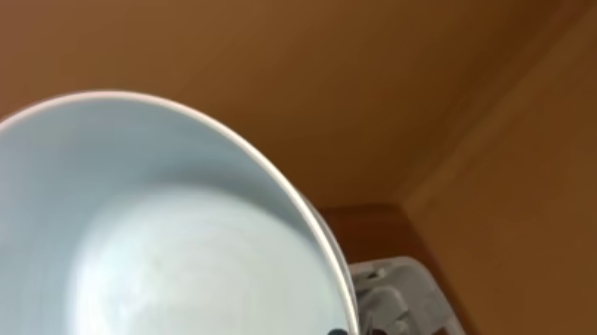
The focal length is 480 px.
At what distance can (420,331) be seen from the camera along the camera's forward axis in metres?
0.43

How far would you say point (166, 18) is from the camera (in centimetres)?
31.7

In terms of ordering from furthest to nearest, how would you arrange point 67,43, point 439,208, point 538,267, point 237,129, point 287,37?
1. point 439,208
2. point 538,267
3. point 237,129
4. point 287,37
5. point 67,43

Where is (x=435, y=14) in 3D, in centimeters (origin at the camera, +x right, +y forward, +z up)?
(11.8, 40.1, 13.2)

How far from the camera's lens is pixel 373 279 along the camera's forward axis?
1.465ft

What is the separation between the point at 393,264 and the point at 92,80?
290mm

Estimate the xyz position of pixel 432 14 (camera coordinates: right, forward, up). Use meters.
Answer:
(0.114, 0.400, 0.131)

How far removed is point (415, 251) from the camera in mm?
620

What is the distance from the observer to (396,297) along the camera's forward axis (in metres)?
0.45

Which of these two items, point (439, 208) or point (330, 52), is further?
point (439, 208)

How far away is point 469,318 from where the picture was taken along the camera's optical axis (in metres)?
0.57

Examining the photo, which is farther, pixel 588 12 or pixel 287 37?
pixel 588 12

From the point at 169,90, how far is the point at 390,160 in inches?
11.51

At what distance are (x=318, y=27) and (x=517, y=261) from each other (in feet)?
1.17

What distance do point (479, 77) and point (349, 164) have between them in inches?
6.73

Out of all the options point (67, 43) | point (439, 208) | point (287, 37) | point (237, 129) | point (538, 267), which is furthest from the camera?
point (439, 208)

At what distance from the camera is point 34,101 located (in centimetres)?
33.1

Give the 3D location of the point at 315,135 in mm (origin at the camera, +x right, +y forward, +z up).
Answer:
(18, 472, 32)

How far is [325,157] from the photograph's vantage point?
1.671ft

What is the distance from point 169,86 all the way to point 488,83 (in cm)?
34.5

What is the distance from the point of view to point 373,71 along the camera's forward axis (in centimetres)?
43.0

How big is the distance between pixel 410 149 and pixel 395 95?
11.7 cm

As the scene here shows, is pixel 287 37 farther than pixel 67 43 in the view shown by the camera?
Yes
